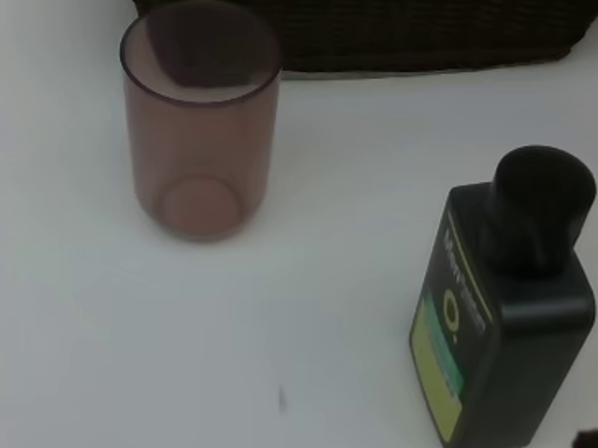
(1) is the surface at [473, 173] further away than 80 cm from cam
Answer yes or no.
Solution: No.
(2) Camera-to-surface at [398, 245] range? Reply in plain English.
Solution: 48.1 cm or so.
(3) Find the distance between the surface at [588, 414] and the camera. Reply in plain English.
Solution: Approximately 43.2 cm.
(4) Compared with the surface at [546, 220], is the surface at [119, 266] closer to the camera? Answer yes or no.
Solution: No.
(5) Distance of the surface at [588, 414] relative to the surface at [119, 266]? Reply in plain English.
Solution: 21.5 cm
(6) Which object has the greater depth, the surface at [28, 54] or the surface at [112, 353]? Reply in plain English.
Solution: It's the surface at [28, 54].
(7) Checking: how far is the surface at [398, 245] from the surface at [473, 173]? Reply in plain English.
Solution: Just about 6.6 cm.
